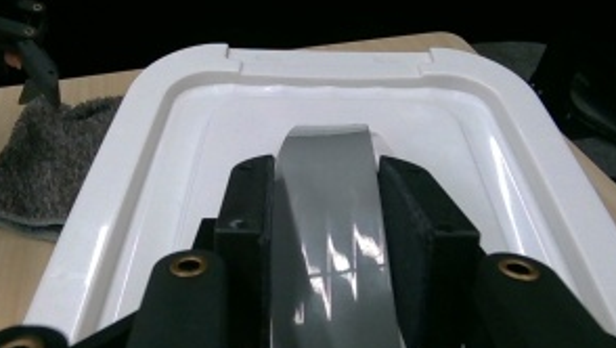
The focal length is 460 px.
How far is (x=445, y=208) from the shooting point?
0.082m

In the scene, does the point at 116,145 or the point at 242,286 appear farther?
the point at 116,145

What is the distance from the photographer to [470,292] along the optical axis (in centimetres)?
7.8

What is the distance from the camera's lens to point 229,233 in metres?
0.073

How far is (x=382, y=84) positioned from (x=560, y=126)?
1.640m

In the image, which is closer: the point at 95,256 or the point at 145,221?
the point at 95,256

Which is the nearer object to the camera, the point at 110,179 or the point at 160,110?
the point at 110,179

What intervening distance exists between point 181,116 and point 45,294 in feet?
0.305

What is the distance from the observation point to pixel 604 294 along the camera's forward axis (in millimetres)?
115

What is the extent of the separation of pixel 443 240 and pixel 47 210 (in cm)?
34.6

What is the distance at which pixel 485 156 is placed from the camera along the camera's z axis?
0.173 metres

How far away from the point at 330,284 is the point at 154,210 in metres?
0.078

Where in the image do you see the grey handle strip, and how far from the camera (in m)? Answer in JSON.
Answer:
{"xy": [330, 223], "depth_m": 0.090}

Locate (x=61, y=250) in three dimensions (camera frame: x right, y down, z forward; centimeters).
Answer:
(-6.3, 2.0, 11.3)

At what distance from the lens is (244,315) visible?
0.077 meters

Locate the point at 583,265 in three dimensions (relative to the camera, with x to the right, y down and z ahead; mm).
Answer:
(73, 24, 126)

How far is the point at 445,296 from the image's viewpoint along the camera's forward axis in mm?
78

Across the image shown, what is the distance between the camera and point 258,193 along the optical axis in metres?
0.085
